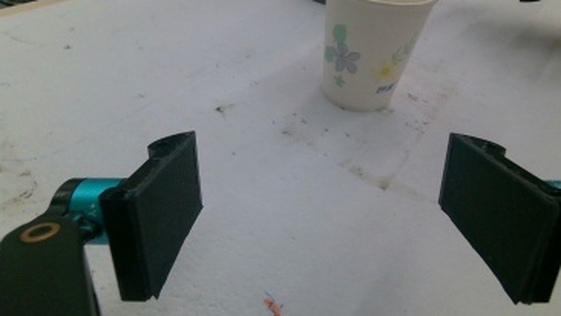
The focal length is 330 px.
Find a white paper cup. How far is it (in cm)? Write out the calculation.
Location: (373, 19)
Opposite edges: (325, 36), (417, 38)
Size in pixels = √((417 − 325)² + (38 − 36)²) = 92 px
Real size ≈ 5.6 cm
Depth = focal length × real size / size in pixels = 330 × 5.6 / 92 = 20.1 cm
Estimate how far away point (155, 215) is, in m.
0.078
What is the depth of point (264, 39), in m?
0.309
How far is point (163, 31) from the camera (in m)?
0.306
